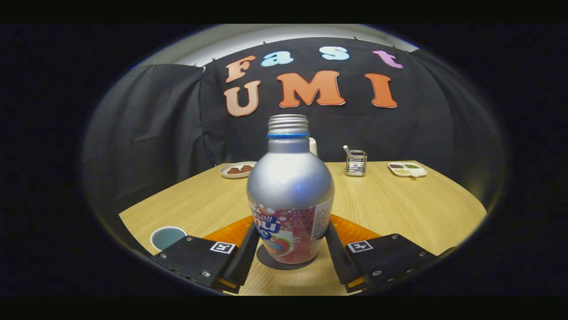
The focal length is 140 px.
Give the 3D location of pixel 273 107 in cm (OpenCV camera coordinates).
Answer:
(-9.0, -37.6, 80.0)

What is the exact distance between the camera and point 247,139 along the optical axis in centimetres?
91.1

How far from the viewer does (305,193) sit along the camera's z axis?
88mm

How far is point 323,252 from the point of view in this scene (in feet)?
0.56

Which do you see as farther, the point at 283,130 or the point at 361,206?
the point at 361,206

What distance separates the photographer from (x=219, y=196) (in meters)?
0.41

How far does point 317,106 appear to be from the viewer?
0.72 m

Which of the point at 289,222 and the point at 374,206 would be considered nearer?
the point at 289,222

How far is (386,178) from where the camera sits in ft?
1.34

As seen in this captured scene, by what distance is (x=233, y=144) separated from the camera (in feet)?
3.14

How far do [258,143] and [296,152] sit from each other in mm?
829

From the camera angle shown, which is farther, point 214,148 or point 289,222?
point 214,148

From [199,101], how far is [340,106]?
1.07m

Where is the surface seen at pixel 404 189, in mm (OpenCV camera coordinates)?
(343, 91, 308)

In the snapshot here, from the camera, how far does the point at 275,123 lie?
98 millimetres

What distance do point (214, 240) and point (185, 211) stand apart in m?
0.33

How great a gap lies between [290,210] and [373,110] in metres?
0.79

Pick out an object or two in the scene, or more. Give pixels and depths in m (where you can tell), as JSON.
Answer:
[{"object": "table", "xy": [412, 209]}, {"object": "bottle", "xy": [289, 191], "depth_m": 0.088}, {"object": "plate", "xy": [238, 170]}, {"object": "divided dish", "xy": [407, 169], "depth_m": 0.431}, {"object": "small clear holder", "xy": [356, 162]}, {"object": "cup", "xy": [167, 237]}]
